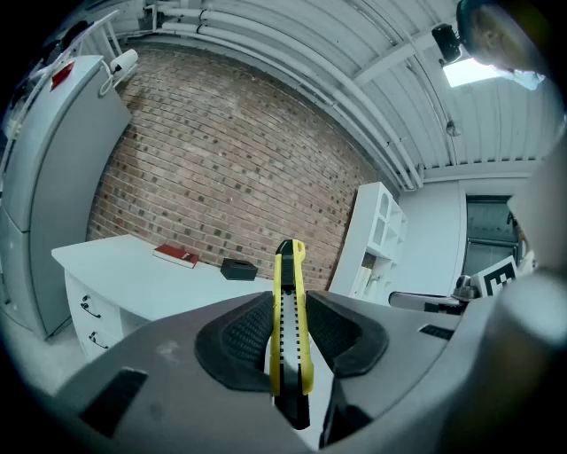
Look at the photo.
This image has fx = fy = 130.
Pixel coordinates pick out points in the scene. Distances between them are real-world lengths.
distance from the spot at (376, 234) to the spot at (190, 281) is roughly 1521mm
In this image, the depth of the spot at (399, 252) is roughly 1448mm.
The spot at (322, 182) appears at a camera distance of 1184mm.
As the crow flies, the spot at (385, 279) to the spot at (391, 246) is 398mm.
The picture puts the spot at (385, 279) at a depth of 1311mm.
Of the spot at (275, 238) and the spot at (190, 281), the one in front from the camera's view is the spot at (190, 281).
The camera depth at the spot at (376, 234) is 1196mm.
